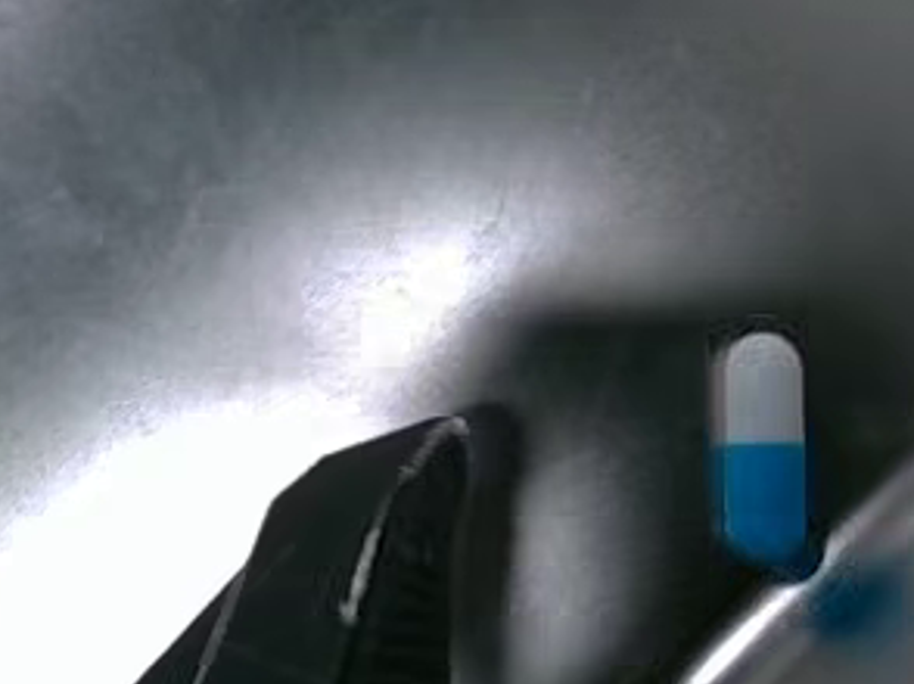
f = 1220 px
Question: How long does the small blue-white capsule at (757, 368) measure from end to end, in inches?
Answer: 0.8

